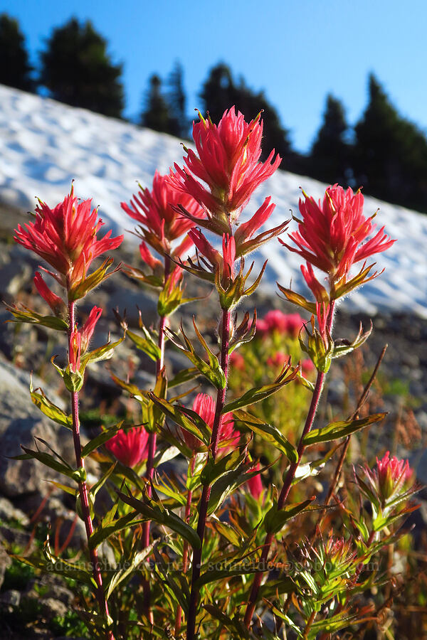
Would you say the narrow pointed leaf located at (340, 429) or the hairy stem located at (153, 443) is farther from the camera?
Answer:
Of the narrow pointed leaf located at (340, 429) and the hairy stem located at (153, 443), the more remote from the camera is the hairy stem.
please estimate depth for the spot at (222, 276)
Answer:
From the look of it, the spot at (222, 276) is 30.5cm from the camera.
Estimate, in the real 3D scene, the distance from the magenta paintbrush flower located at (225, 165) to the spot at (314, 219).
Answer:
As the crow flies, the magenta paintbrush flower located at (225, 165) to the spot at (314, 219) is 6.0cm.
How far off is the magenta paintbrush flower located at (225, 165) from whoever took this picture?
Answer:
The z-distance from the camera to the magenta paintbrush flower located at (225, 165) is 30.4cm.
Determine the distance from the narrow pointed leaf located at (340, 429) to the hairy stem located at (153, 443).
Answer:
Measured in 3D, the distance from the narrow pointed leaf located at (340, 429) to the hairy stem located at (153, 443) is 12.7cm.
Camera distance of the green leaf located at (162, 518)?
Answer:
Measured from the camera, the green leaf located at (162, 518) is 30.9cm away.
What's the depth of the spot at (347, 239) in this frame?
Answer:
From the look of it, the spot at (347, 239) is 33.0cm from the camera.
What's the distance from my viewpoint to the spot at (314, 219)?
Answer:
Seen from the camera, the spot at (314, 219) lies at a depth of 33.4cm.
